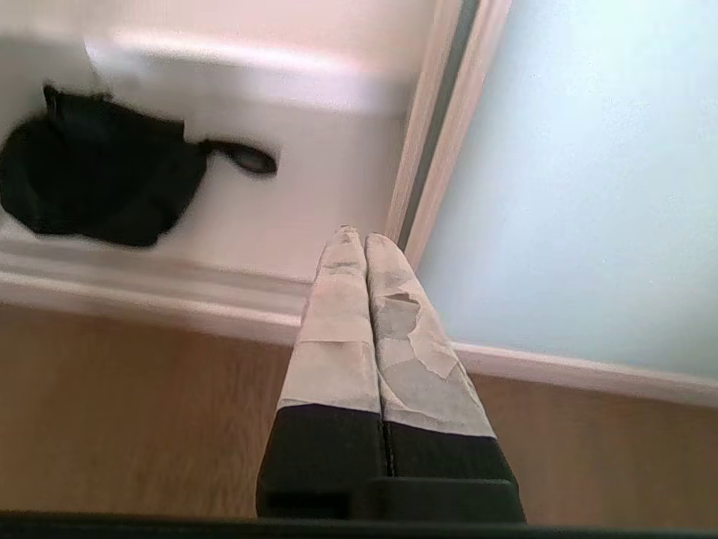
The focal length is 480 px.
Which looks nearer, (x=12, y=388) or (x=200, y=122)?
(x=12, y=388)

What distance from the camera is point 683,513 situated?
0.855 m

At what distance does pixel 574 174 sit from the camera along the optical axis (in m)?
0.539

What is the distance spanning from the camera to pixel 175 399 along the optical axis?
32.81 inches

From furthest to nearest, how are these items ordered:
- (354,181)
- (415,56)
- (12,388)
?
(354,181) > (12,388) > (415,56)

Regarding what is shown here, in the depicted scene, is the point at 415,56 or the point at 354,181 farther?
the point at 354,181

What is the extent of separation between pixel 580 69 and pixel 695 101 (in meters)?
0.118

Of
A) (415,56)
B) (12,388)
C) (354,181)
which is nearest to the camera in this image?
(415,56)

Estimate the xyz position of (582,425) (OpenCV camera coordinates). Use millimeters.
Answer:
(414, 291, 925)

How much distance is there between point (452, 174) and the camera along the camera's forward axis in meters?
0.543

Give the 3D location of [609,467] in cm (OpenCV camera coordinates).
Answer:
(44.4, 35.2, 88.4)

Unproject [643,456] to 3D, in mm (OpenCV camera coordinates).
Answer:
(513, 339, 906)

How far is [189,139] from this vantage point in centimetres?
105.1

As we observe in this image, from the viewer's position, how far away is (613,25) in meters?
0.412

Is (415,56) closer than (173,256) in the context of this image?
Yes

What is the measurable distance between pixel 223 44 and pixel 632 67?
39.9cm

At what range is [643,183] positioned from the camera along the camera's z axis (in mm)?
548

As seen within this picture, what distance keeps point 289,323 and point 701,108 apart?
650 millimetres

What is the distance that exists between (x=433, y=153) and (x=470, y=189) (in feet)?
0.206

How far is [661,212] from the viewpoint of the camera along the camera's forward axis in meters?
0.583

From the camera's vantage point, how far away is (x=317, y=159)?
42.90 inches

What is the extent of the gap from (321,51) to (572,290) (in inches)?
18.83

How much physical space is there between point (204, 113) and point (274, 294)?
1.703ft
